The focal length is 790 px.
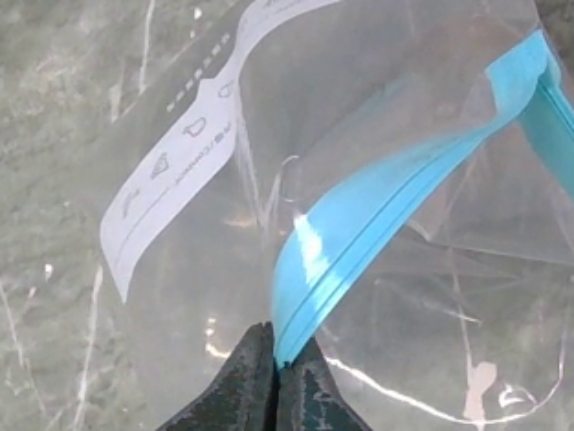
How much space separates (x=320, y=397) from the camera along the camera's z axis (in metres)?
0.106

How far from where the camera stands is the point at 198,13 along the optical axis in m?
0.391

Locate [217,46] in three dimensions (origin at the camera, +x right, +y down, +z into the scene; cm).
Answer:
(-3.3, -8.1, 38.7)

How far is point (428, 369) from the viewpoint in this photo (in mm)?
364

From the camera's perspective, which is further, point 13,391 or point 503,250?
point 13,391

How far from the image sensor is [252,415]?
0.325 feet

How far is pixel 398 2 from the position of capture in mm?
377

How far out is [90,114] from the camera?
0.393 m

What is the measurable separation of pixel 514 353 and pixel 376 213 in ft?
0.847

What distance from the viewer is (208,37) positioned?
1.266 ft

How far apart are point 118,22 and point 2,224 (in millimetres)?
114

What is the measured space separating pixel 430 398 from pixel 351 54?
166 millimetres

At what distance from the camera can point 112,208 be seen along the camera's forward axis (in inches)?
14.80

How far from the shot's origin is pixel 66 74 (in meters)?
0.396

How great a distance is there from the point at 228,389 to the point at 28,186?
311 mm

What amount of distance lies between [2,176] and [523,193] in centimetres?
25.0

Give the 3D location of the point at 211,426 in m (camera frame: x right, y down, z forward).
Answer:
(-0.009, 0.025, 0.095)

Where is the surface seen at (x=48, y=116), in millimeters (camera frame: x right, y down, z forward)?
(-116, -48, 395)

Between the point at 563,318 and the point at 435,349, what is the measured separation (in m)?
0.061
